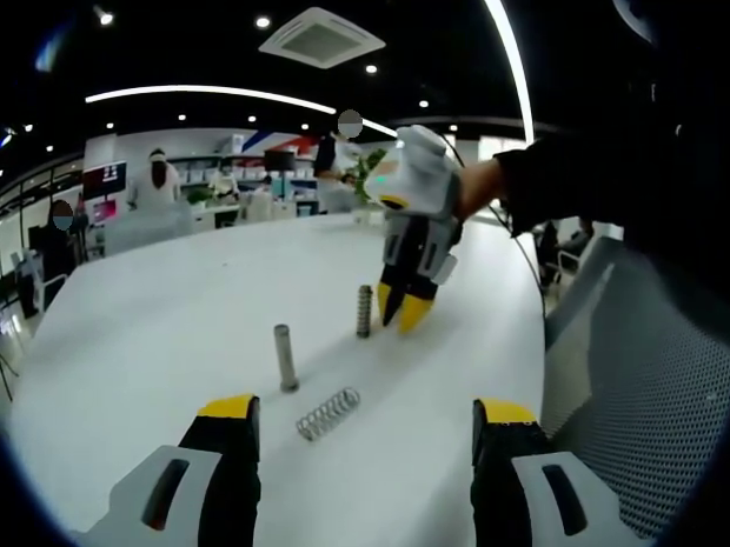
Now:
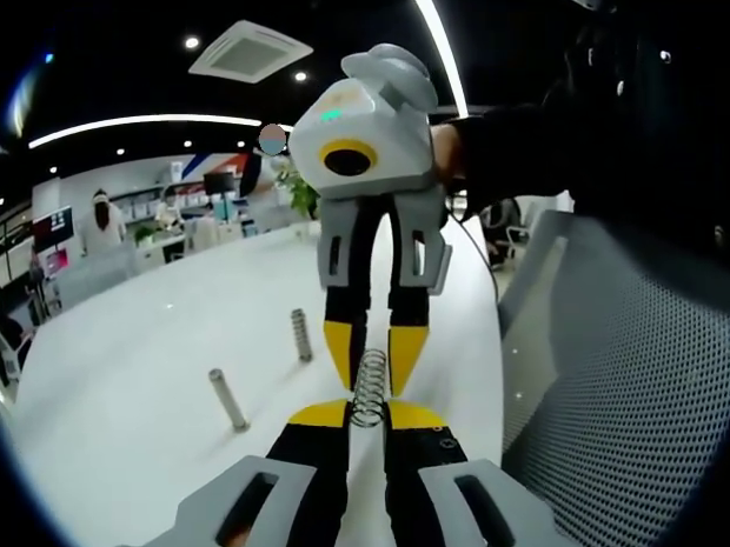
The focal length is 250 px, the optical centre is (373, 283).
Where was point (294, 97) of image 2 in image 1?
[365, 87]
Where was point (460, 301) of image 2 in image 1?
[509, 310]
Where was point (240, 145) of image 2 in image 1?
[304, 127]
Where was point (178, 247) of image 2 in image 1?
[230, 216]
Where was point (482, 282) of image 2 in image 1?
[530, 297]
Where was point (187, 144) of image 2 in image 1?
[251, 119]
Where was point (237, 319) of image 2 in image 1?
[294, 288]
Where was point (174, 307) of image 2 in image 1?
[228, 268]
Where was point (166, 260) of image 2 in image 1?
[216, 226]
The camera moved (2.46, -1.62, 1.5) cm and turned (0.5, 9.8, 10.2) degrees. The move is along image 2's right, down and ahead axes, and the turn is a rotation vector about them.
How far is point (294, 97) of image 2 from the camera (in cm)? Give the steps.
In image 1: (365, 87)
Lens distortion: too large to triangulate
Depth ~ 309.5 cm
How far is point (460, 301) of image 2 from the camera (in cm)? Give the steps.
In image 1: (509, 310)
Lens distortion: too large to triangulate
Depth ~ 37.7 cm
